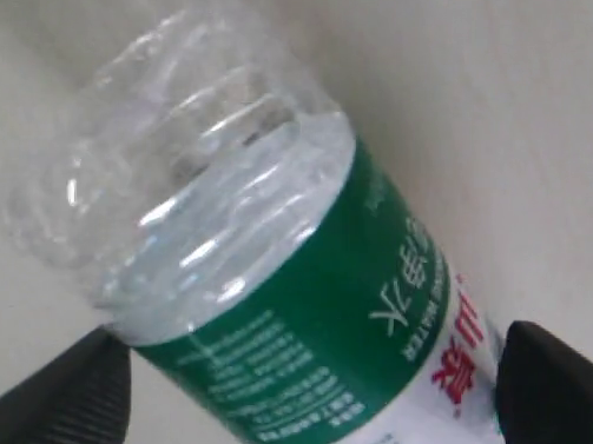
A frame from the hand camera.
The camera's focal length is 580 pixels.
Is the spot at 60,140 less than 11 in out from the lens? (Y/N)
Y

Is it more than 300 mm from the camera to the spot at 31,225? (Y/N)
N

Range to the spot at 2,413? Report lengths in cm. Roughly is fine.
9

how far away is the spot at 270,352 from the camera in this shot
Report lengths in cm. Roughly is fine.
9

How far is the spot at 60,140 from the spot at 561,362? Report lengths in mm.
116

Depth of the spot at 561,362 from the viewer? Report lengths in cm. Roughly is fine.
10

